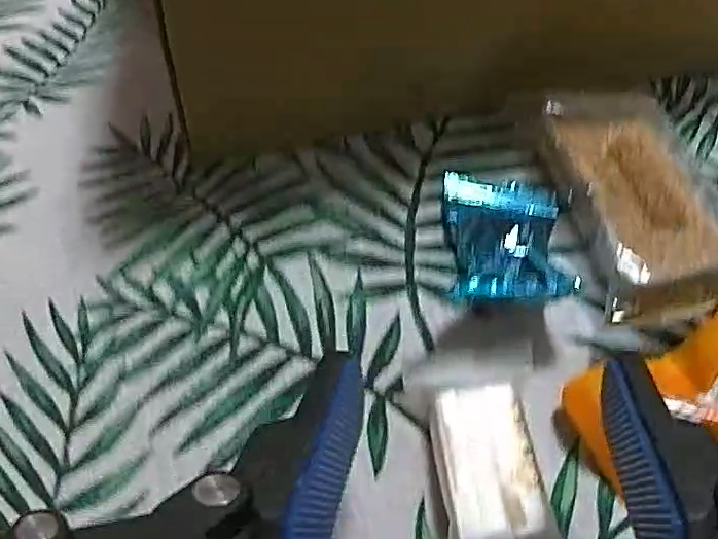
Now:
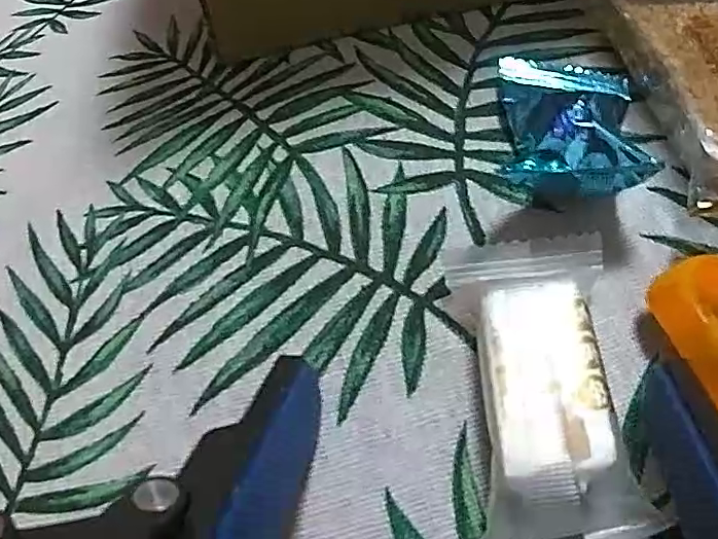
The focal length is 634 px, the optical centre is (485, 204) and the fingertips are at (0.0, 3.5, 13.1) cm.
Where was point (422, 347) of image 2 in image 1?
[385, 435]
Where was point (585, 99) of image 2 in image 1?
[520, 223]
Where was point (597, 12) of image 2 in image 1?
[530, 131]
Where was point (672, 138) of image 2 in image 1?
[592, 250]
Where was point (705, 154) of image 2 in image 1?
[620, 271]
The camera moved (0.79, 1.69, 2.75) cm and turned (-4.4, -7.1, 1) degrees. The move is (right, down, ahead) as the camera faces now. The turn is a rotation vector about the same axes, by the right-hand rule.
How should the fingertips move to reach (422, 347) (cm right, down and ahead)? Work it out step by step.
In image 1: (385, 435)
Lens distortion: too large to triangulate
Estimated depth ~ 13.2 cm
Right of the camera = (x - centre x) * depth / focal length = (422 - 485) * 13.2 / 634 = -1.3 cm
Down from the camera = (y - centre y) * depth / focal length = (347 - 204) * 13.2 / 634 = 3.0 cm
From the fingertips = (right, down, depth) - fingertips = (-1.3, 3.0, 13.2) - (0.0, 3.5, 13.1) = (-1.3, -0.5, 0.1) cm
Between the fingers? yes
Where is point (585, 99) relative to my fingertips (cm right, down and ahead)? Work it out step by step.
In image 1: (520, 223)
Lens distortion: small
Without the rotation = (520, 223) rotated by (4.4, 7.1, -1) degrees = (600, 173)
Disparity in y = 173 - 99 = 74 px
Pixels from centre = 173 - 204 = -31 px
Depth = (focal length * move down - pixels from centre * move ahead) / disparity = (634 * 1.69 - (-31) * 2.75) / 74 = (1071.46 - (-85.25)) / 74 = 1156.71 / 74 = 15.6 cm
Right of the camera = (x - centre x) * depth / focal length = (585 - 485) * 15.6 / 634 = 2.5 cm
Down from the camera = (y - centre y) * depth / focal length = (99 - 204) * 15.6 / 634 = -2.6 cm
From the fingertips = (right, down, depth) - fingertips = (2.5, -2.6, 15.6) - (0.0, 3.5, 13.1) = (2.5, -6.1, 2.5) cm
Between the fingers? no
